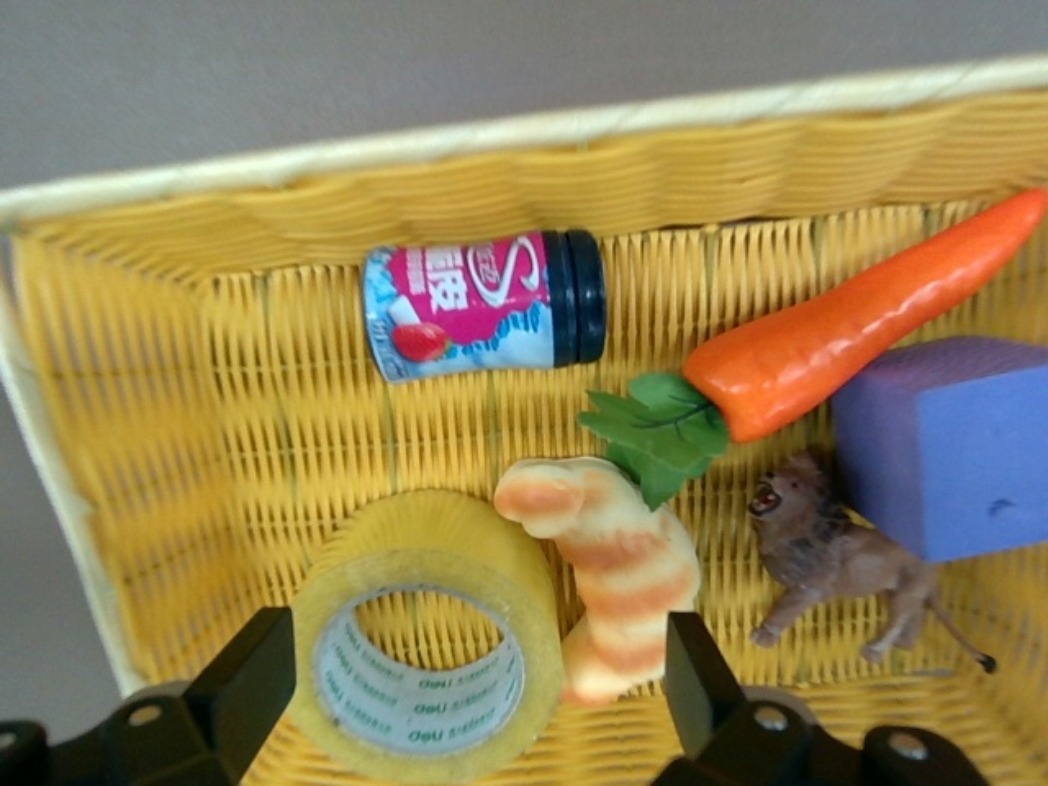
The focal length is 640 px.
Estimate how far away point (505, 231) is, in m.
0.231
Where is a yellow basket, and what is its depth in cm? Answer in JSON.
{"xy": [208, 416], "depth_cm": 26.5}
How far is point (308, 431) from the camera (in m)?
0.268
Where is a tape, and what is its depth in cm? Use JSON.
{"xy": [390, 719], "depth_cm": 26.8}
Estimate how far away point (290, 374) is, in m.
0.259
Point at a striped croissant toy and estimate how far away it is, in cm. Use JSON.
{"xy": [631, 555], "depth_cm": 24.5}
